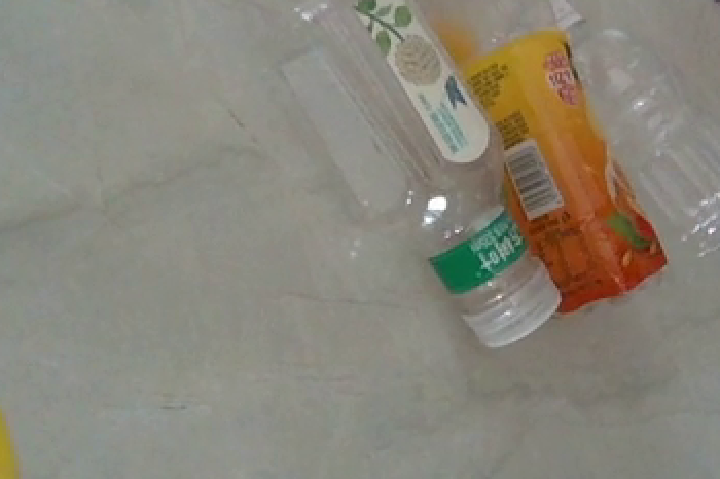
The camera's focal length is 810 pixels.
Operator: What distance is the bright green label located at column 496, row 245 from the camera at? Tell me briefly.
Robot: 33 cm or so.
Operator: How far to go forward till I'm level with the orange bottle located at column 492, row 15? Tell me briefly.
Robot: 30 cm forward.
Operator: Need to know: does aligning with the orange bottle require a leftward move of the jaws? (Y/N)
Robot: N
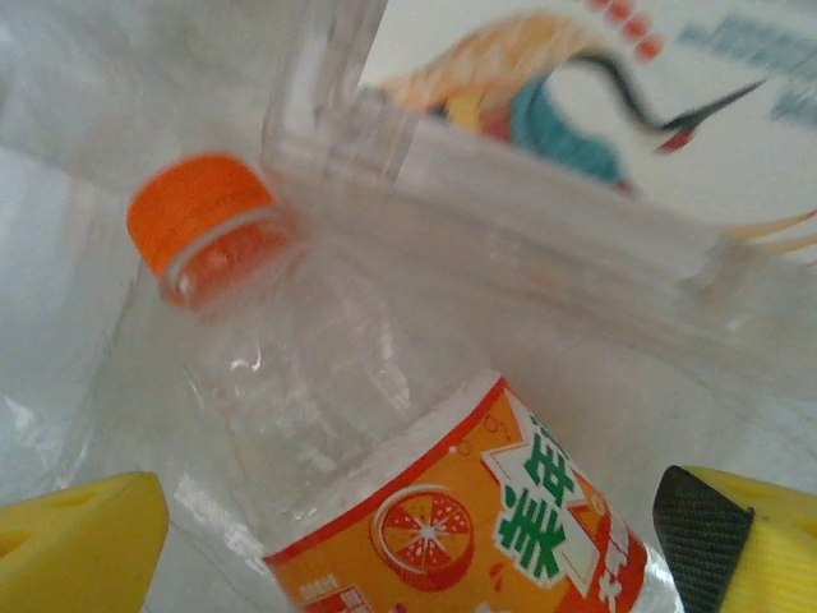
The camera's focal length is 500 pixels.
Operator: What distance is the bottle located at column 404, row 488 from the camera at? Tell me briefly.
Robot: 7 cm or so.
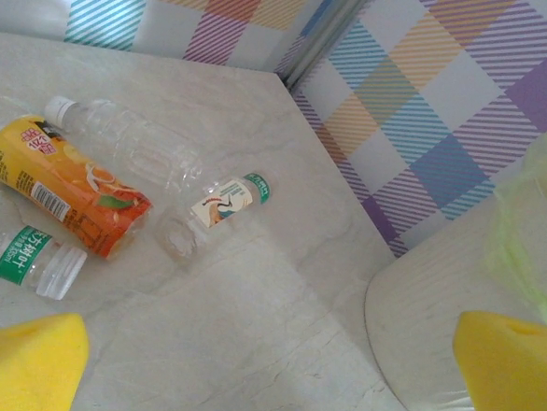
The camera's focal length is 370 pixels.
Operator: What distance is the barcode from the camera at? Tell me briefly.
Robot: 29 cm or so.
